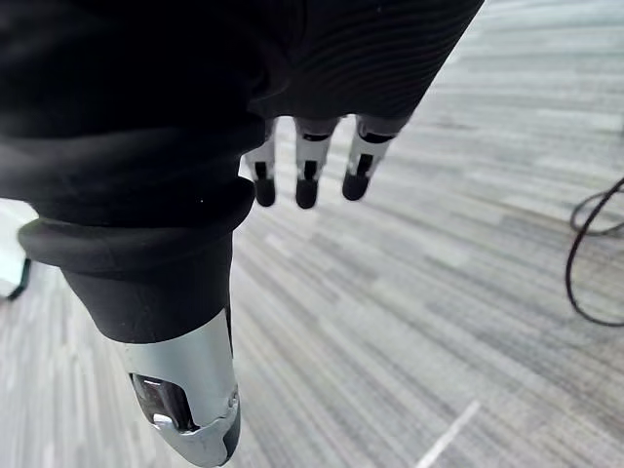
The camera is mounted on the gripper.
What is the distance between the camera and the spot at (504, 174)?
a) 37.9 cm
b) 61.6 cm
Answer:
b)
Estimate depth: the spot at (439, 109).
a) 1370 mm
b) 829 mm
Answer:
b)
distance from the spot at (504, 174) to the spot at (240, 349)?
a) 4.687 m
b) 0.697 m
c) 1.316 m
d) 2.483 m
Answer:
b)
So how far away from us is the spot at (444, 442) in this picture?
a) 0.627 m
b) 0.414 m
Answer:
b)
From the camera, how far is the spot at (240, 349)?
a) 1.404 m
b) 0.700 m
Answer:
b)
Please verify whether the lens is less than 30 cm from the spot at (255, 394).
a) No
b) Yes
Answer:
a)
